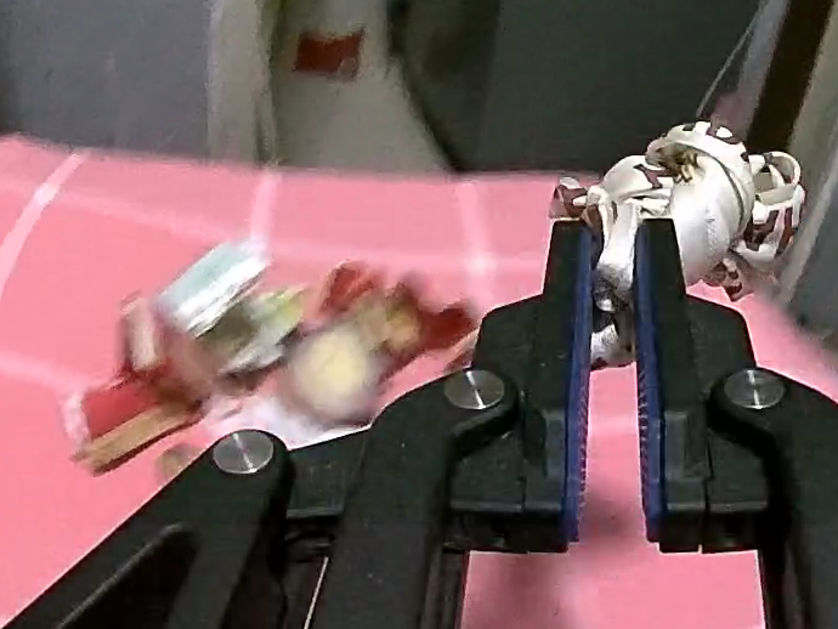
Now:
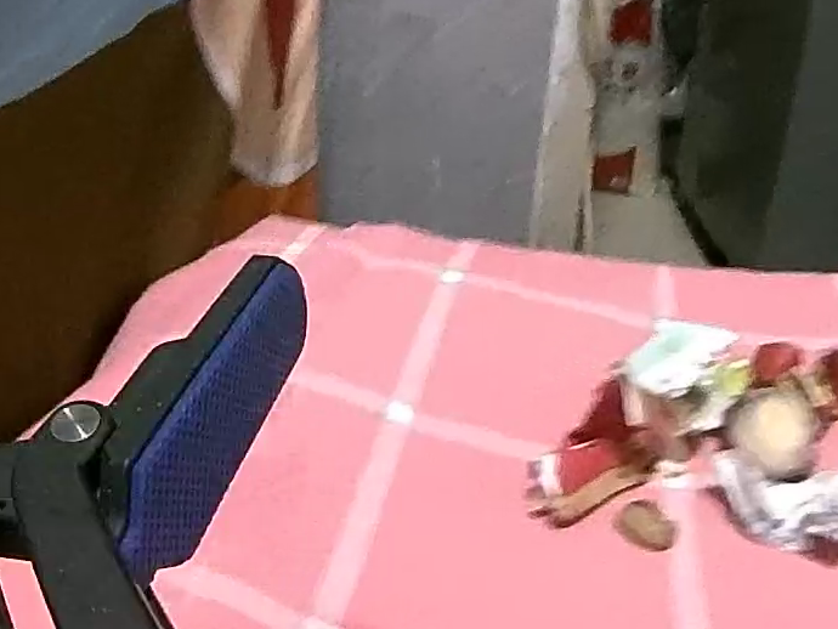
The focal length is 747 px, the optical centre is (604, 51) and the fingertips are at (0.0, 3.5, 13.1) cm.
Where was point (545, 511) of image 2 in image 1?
[82, 455]
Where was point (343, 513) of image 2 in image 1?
out of view
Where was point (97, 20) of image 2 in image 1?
out of view
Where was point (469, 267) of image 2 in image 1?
[65, 184]
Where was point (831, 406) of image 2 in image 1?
[398, 341]
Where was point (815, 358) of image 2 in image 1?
[393, 284]
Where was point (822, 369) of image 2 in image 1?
[398, 297]
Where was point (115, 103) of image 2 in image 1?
out of view
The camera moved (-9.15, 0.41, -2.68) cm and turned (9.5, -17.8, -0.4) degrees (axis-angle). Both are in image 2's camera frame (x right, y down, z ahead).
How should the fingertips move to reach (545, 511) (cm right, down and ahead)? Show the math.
Same point in image 1: (82, 455)
Lens distortion: too large to triangulate
Depth by eye ≈ 21.6 cm
Right of the camera ≈ -2.0 cm
Down from the camera ≈ 15.5 cm
Offset = (right, down, depth) − fingertips = (-2.0, 15.5, 21.6) − (0.0, 3.5, 13.1) = (-2.0, 12.0, 8.5) cm
Between the fingers? no
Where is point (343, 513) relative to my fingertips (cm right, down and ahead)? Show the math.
Same point in image 1: out of view, so can't triangulate
Depth by eye ≈ 19.1 cm
Right of the camera ≈ -8.2 cm
Down from the camera ≈ 14.5 cm
Offset = (right, down, depth) − fingertips = (-8.2, 14.5, 19.1) − (0.0, 3.5, 13.1) = (-8.2, 11.0, 6.0) cm
Between the fingers? no
